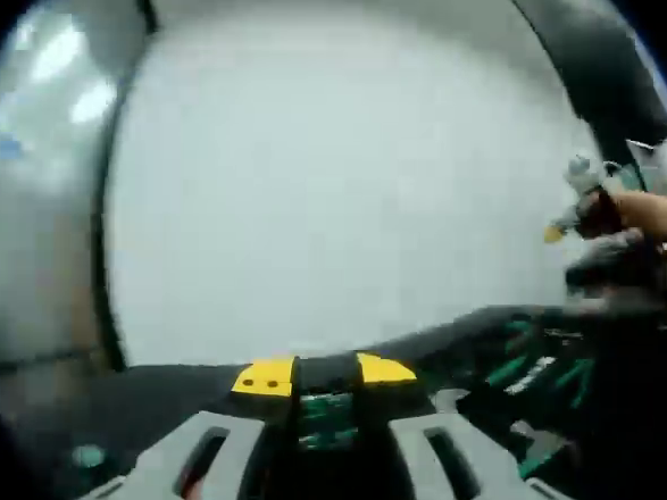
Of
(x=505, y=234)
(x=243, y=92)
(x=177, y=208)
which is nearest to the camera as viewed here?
(x=177, y=208)

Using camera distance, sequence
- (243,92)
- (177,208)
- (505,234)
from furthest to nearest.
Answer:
(505,234)
(243,92)
(177,208)

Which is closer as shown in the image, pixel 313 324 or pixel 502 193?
pixel 313 324

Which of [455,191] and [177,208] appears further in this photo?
[455,191]

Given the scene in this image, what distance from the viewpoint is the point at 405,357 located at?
44.7cm

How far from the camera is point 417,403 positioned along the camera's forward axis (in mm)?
65

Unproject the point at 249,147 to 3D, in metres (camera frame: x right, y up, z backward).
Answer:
(-0.255, 0.313, -0.656)

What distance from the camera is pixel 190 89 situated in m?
0.640

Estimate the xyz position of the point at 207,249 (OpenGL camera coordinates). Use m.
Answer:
(-0.341, 0.001, -0.590)

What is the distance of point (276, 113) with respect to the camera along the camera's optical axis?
0.691m

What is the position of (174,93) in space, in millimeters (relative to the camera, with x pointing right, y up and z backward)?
(-608, 600, -625)

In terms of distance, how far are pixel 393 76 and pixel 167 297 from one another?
1178 mm

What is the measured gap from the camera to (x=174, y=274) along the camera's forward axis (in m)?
0.559

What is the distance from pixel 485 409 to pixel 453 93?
4.112ft

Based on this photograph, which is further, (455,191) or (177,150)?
(455,191)

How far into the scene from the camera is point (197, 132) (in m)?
0.627

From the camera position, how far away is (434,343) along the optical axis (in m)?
0.475

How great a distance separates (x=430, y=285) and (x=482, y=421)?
0.560 metres

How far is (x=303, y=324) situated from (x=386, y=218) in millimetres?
385

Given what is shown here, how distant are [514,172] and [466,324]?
846 millimetres

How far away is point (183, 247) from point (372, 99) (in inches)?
32.30

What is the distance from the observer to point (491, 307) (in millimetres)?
639

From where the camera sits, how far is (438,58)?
939 mm
